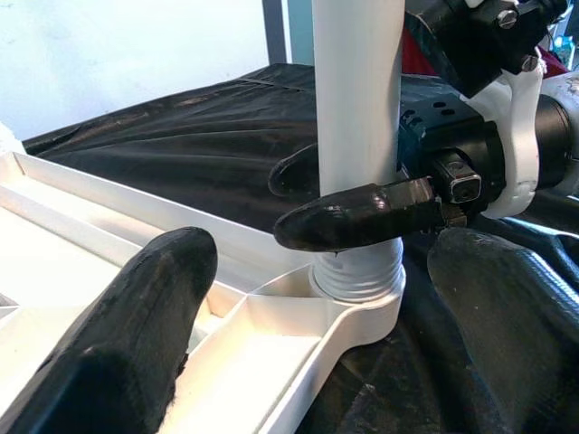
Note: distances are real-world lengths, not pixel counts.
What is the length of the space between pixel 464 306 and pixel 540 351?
0.93 inches

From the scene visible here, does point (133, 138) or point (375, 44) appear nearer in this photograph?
point (375, 44)

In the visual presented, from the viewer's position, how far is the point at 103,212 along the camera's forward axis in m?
0.326

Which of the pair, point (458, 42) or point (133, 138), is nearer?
point (458, 42)

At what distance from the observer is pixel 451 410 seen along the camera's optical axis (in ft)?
0.553

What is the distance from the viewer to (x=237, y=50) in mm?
804

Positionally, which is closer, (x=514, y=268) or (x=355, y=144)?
(x=514, y=268)

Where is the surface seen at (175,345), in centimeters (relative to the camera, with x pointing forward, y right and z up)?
(7.6, -2.4, -2.7)

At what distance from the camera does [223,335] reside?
18.9cm

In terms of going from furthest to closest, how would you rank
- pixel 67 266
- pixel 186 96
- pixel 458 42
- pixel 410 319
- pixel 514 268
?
pixel 186 96
pixel 67 266
pixel 410 319
pixel 458 42
pixel 514 268

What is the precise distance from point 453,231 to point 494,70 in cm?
8.1

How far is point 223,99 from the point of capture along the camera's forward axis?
66.2 cm

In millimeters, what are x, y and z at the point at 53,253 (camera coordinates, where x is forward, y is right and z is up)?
(276, -181, -28)

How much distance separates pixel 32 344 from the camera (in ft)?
0.621

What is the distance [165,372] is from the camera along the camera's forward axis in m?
0.071

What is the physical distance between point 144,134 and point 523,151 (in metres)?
0.477

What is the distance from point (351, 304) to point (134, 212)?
213mm

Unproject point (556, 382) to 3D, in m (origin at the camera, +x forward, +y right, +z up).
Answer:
(0.060, 0.043, -0.027)

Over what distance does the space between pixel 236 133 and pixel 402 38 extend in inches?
13.75

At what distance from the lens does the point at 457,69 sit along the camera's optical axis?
0.457 ft

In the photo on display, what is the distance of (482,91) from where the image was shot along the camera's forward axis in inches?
6.22

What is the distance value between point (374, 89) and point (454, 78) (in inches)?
1.22

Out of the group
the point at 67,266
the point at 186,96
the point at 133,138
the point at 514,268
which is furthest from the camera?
the point at 186,96
